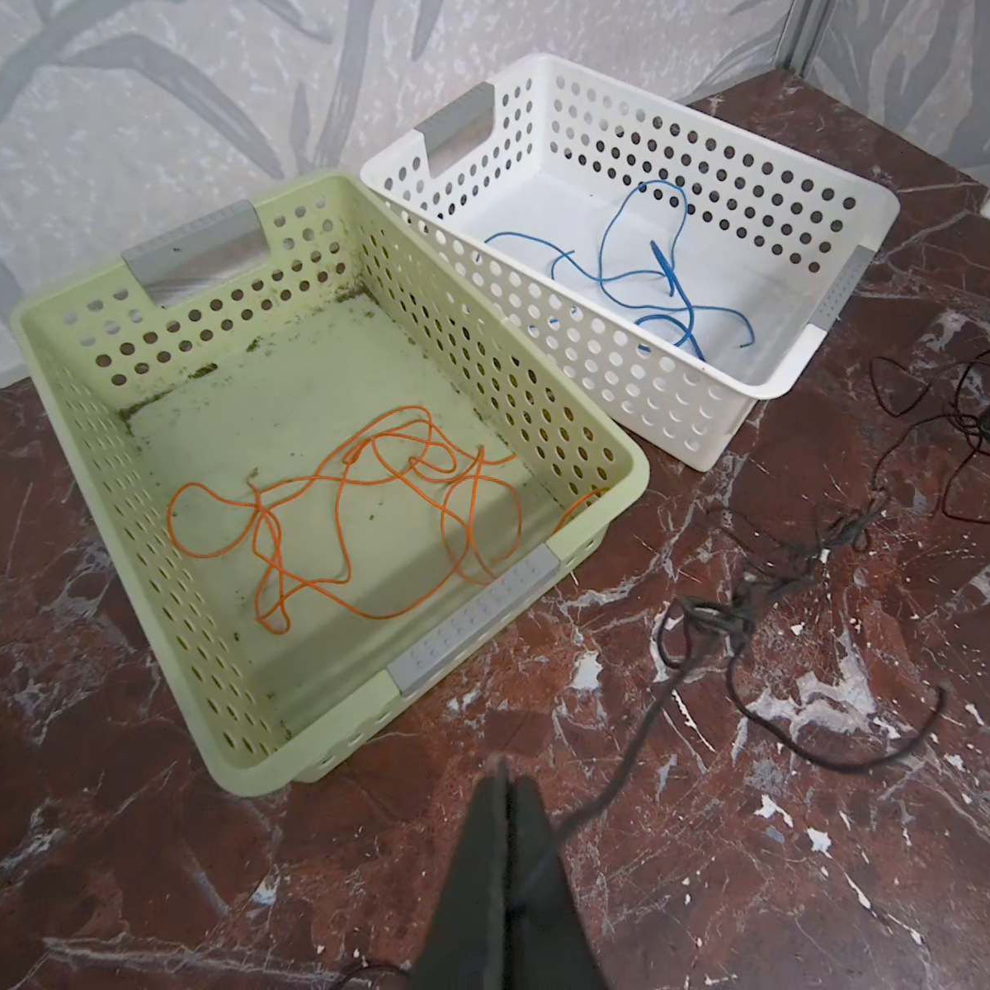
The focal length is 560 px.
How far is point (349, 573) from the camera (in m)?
0.308
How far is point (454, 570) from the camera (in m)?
0.315
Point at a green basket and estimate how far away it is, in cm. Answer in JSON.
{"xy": [223, 386], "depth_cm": 38.1}
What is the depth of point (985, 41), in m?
0.524
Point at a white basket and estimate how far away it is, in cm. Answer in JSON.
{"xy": [530, 159], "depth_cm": 49.1}
